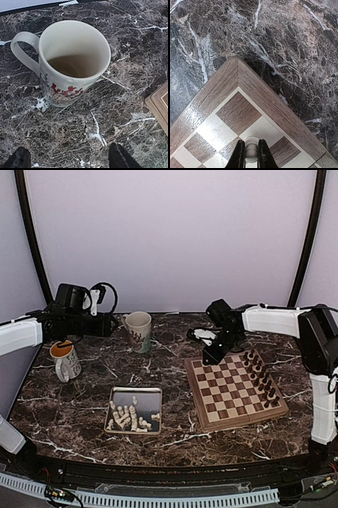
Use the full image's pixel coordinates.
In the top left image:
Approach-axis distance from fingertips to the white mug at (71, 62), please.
The forward offset of the white mug at (71, 62) from the gripper's fingertips along the gripper's axis is 8.3 inches.
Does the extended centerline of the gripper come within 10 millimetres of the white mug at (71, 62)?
no
